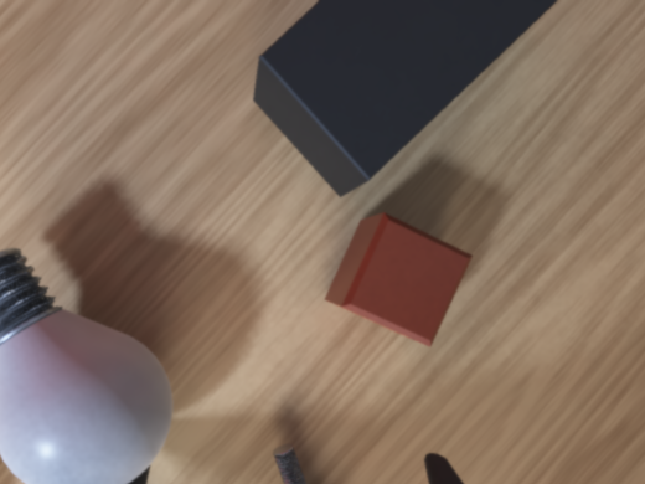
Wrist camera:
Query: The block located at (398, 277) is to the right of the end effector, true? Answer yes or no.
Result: Yes.
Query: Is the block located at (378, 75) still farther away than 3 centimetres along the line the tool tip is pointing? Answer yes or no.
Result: Yes.
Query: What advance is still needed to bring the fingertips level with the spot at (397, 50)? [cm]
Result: 4.5 centimetres.
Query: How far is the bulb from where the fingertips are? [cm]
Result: 5.9 centimetres.
